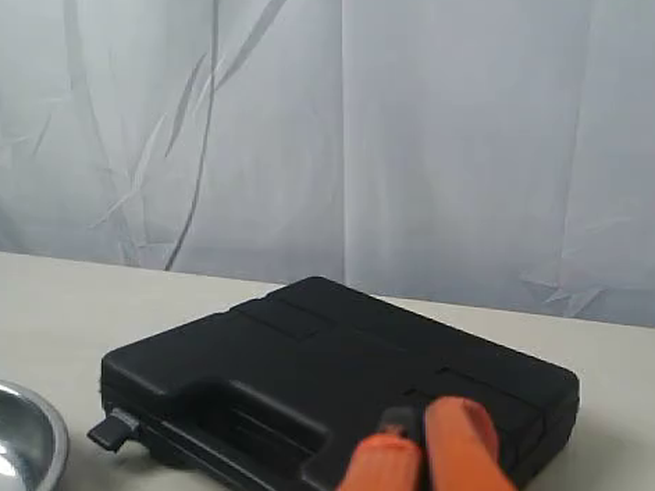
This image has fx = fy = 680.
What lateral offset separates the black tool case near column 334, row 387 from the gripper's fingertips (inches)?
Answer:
left 2.2 in
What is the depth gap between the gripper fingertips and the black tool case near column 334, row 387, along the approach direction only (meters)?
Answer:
0.277 m
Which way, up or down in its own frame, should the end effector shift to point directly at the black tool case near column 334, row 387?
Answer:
down
